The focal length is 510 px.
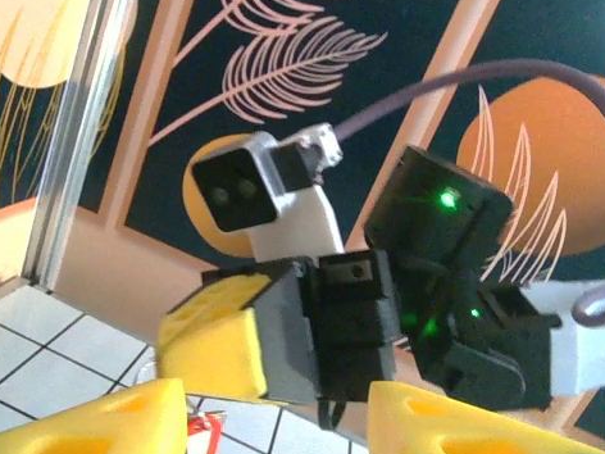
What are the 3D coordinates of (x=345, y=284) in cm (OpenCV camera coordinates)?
(2.0, 2.7, 24.0)

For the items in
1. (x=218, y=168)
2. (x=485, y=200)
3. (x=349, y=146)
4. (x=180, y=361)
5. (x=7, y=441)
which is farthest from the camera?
(x=349, y=146)

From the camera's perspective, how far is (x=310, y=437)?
0.66 meters

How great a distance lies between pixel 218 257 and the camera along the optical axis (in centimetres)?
73.5

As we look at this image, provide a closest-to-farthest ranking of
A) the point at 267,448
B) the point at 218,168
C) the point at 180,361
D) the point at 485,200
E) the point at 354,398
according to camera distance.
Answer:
the point at 180,361 < the point at 354,398 < the point at 218,168 < the point at 485,200 < the point at 267,448

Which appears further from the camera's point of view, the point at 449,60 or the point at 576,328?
the point at 449,60

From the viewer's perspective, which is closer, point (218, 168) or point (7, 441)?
point (7, 441)

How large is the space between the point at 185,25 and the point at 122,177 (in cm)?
23.1

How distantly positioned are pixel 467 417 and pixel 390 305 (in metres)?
0.16

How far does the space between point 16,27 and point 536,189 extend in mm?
637

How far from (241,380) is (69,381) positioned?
0.47 m

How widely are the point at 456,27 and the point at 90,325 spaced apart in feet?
1.98

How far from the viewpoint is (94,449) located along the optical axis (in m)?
0.07

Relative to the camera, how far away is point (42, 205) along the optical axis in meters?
0.71

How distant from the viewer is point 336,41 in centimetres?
63.3

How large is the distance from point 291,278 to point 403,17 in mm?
500

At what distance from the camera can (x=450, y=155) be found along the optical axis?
65.7 cm

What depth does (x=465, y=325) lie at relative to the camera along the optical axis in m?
0.30

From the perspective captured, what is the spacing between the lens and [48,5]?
55.1 cm

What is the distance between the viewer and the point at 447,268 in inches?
11.79

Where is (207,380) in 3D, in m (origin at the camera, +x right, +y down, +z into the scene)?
(-0.035, 0.056, 0.185)

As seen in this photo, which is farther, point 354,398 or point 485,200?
point 485,200

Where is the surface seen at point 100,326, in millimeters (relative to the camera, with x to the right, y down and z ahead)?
(-277, 136, 680)
